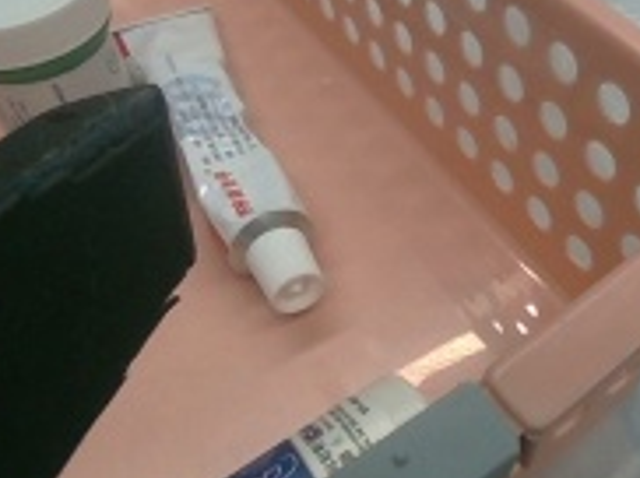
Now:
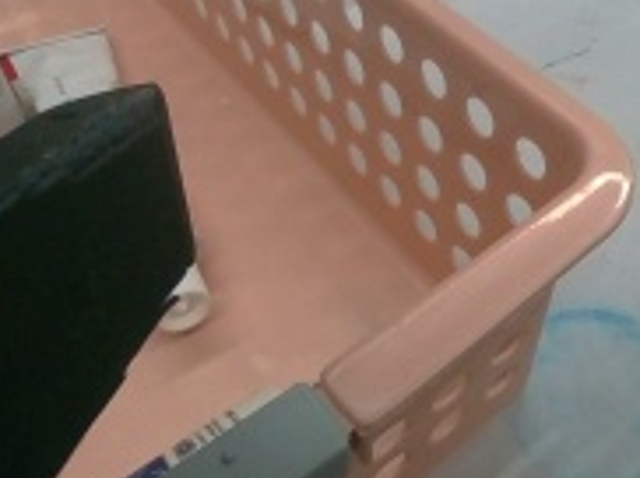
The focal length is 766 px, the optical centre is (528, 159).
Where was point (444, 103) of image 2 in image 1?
[572, 88]
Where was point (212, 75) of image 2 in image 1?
[314, 55]
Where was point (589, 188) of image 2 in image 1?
out of view
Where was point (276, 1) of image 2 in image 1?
out of view
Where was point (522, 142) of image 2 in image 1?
out of view
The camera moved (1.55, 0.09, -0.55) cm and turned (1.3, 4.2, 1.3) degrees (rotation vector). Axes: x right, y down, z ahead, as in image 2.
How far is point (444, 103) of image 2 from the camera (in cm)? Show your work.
Same point in image 1: (572, 88)
Lens distortion: small
With the camera's turn undone = (572, 88) rotated by (-1.3, -4.2, -1.3) degrees = (514, 105)
Disparity in x = 514 - 444 = 70 px
Pixels from centre = 514 - 528 = -14 px
Depth = (focal length * move right - pixels from centre * move ahead) / disparity = (766 * 1.55 - (-14) * (-0.55)) / 70 = (1187.3 - 7.7) / 70 = 1179.6 / 70 = 16.9 cm
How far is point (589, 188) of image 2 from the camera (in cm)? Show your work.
Same point in image 1: out of view, so can't triangulate
Depth by eye ≈ 12.6 cm
